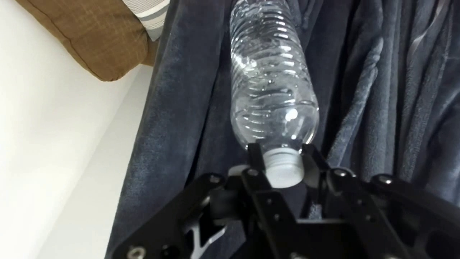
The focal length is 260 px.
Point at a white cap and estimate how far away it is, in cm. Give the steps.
Location: (281, 158)
Opposite edges: (281, 148), (287, 187)
Span in the image = √((287 − 281)² + (187 − 148)²) = 39 px
Physical span ≈ 2.5 cm
Depth = focal length × physical span / span in the image = 260 × 2.5 / 39 = 16.7 cm
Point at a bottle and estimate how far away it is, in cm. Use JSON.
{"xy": [274, 113], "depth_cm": 17.6}
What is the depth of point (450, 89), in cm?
37.0
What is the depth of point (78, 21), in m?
0.974
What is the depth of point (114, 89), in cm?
158.8
